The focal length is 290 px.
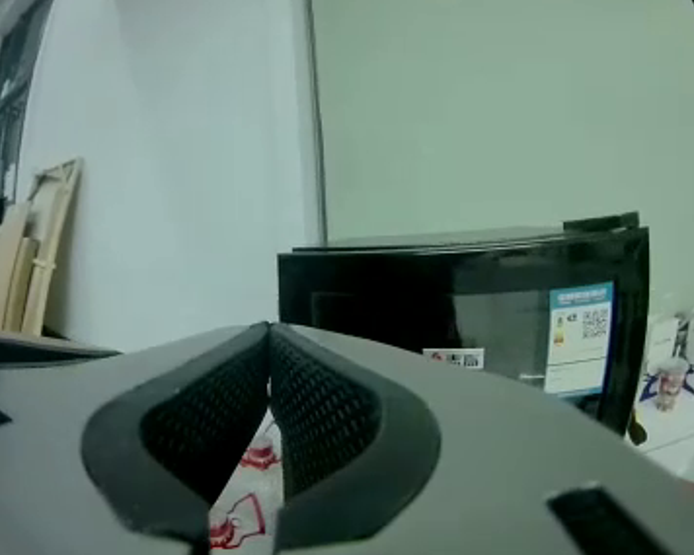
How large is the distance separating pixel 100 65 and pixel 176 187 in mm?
1117

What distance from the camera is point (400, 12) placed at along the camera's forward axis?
0.86 meters

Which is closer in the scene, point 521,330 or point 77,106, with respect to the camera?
point 521,330

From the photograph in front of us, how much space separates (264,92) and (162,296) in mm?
936

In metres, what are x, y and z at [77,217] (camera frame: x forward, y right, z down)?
(1.181, -1.471, -0.236)

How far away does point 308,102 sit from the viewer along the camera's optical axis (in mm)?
935

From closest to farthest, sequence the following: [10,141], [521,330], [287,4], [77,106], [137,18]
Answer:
[521,330] < [287,4] < [137,18] < [77,106] < [10,141]

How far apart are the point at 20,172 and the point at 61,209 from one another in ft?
3.84

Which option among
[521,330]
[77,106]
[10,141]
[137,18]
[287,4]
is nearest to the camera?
[521,330]

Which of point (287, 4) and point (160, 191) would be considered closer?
point (287, 4)

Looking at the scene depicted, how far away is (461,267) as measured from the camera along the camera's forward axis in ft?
0.96

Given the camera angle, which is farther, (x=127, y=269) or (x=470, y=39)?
(x=127, y=269)

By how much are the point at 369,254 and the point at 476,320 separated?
12.4 centimetres

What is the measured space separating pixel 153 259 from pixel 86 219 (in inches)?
23.02

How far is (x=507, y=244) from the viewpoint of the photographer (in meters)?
0.28

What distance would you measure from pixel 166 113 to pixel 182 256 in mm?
643

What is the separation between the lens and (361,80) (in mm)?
946

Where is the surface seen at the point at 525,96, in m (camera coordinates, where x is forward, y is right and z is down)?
(0.850, 0.652, -0.563)

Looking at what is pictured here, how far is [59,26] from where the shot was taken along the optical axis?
3.510 ft

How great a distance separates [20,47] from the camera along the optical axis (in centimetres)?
181.5

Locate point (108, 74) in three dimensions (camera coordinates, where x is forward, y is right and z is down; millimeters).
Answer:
(1010, -1312, -1063)

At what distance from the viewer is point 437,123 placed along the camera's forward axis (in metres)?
0.93

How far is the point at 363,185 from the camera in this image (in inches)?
39.90
